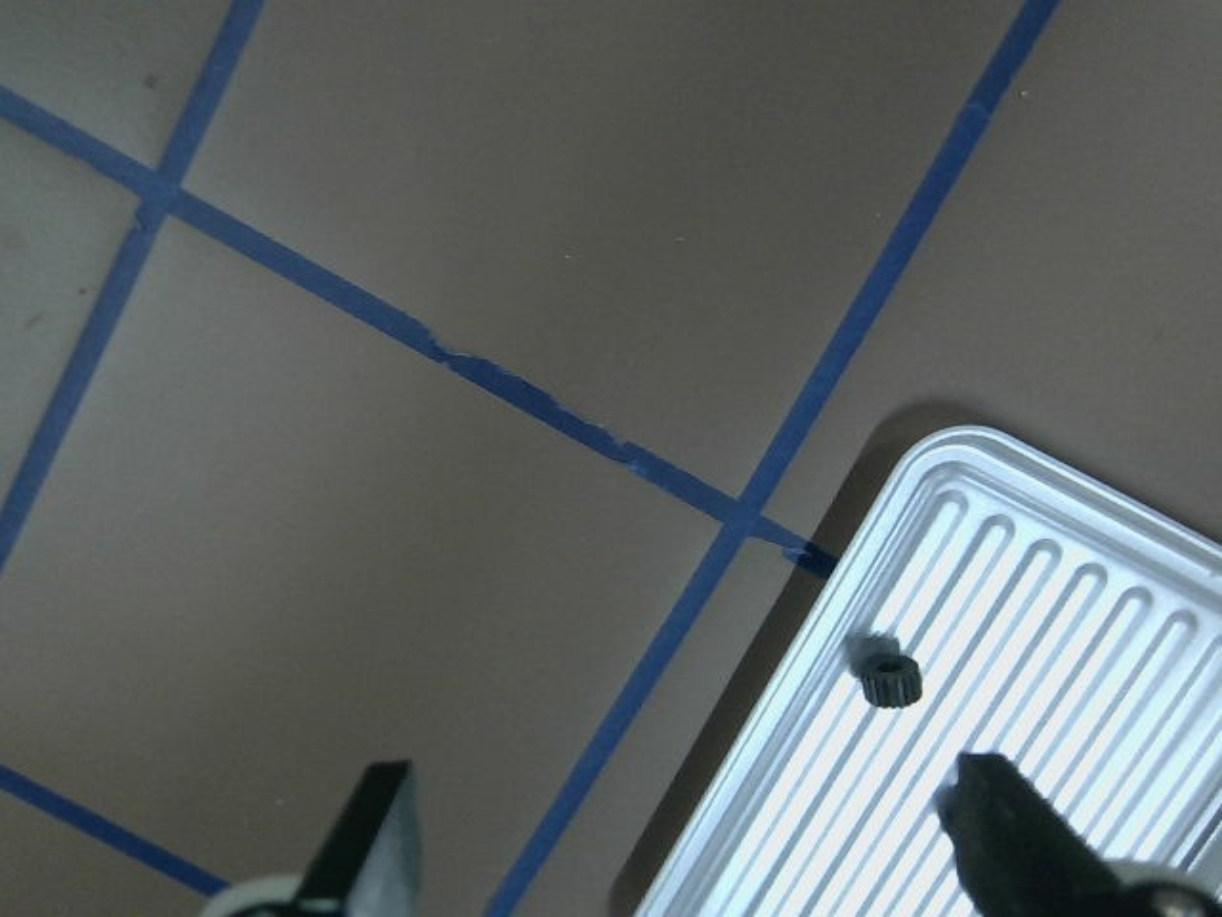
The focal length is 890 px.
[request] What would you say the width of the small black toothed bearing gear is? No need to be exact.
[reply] 2 centimetres wide.
